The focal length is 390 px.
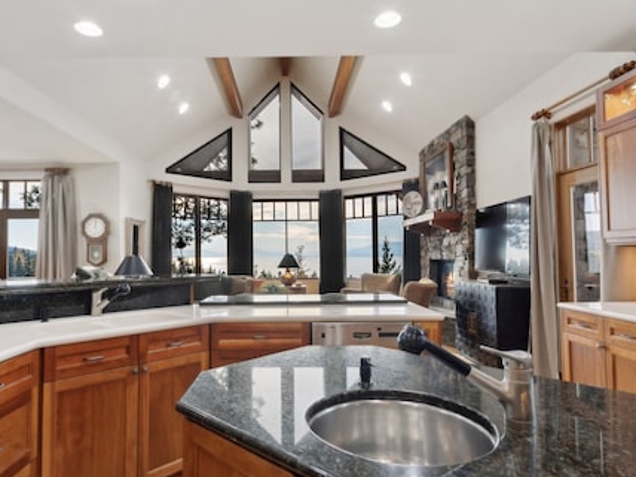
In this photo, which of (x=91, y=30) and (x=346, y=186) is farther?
(x=346, y=186)

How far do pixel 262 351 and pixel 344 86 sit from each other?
5430 mm

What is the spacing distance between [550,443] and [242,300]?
225cm

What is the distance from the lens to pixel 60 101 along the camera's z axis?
4.21 m

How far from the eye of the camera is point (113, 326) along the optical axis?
193 cm

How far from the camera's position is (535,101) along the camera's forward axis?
158 inches

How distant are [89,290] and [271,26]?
195 cm

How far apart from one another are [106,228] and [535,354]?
18.8ft

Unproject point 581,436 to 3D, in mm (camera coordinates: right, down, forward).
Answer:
(487, 369, 781)

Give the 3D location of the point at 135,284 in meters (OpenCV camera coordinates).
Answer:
(-1.19, 0.30, 2.46)

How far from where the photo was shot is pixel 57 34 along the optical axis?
7.61 feet

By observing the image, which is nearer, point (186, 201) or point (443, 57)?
point (443, 57)

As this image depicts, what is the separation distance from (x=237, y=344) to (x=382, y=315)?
89cm

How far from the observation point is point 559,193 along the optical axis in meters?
3.72

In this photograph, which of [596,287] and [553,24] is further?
[596,287]

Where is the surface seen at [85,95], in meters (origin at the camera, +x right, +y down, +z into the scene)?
(-2.67, -1.63, 4.24)

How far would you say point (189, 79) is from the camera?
5377 mm

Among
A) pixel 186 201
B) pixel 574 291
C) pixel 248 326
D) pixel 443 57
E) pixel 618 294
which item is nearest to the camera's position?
pixel 248 326

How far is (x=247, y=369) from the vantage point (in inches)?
45.8

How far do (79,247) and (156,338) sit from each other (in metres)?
4.84

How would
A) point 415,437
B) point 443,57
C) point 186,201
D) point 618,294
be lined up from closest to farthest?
point 415,437
point 618,294
point 443,57
point 186,201

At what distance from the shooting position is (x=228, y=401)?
91 cm

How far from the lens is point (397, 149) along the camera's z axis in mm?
7509
